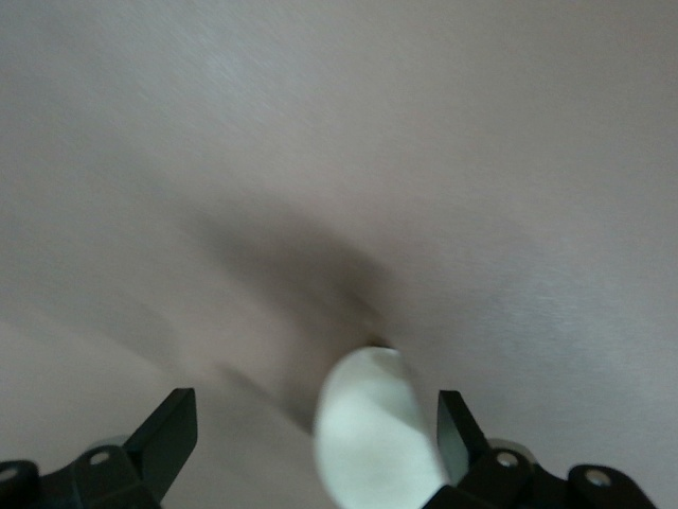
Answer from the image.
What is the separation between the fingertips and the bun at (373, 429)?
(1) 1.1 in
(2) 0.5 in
1
